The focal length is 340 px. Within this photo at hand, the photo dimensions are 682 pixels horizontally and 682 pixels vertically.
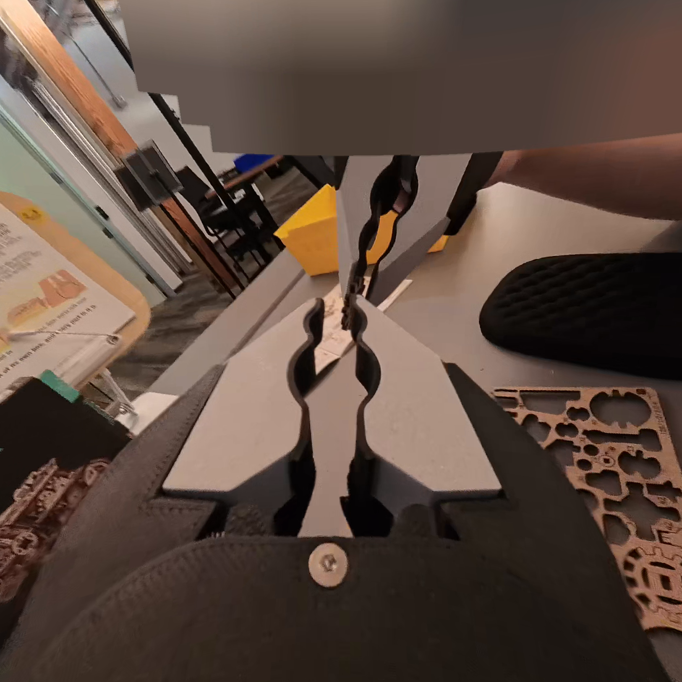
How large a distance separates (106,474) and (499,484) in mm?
77

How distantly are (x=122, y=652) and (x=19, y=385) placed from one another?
1.208 ft

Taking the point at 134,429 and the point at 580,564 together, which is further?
the point at 134,429

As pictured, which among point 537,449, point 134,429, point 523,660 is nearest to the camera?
point 523,660

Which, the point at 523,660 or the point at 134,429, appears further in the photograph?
the point at 134,429

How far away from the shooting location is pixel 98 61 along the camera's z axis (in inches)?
158.30

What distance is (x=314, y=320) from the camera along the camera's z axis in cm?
12.0

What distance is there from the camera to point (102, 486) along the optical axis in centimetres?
6.6

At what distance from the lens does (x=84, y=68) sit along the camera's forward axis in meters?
3.935

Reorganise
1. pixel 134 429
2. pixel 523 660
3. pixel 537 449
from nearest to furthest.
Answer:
1. pixel 523 660
2. pixel 537 449
3. pixel 134 429

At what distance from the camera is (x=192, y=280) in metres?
4.265

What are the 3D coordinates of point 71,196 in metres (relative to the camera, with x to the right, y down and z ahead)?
(-2.777, -1.501, 3.419)

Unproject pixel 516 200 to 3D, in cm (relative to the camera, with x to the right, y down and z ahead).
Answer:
(26.1, -21.1, 49.9)

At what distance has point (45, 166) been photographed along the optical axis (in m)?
3.252

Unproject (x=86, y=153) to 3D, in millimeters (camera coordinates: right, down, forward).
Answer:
(-2924, -2158, 3784)

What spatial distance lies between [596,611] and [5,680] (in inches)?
3.14

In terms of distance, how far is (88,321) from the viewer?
0.405 m

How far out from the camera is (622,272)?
11.24 inches

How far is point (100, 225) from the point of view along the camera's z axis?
3606 millimetres

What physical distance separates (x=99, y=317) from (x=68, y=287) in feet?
0.162

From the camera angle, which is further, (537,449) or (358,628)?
(537,449)

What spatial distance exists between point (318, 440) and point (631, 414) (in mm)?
240

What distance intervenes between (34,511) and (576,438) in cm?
44.1
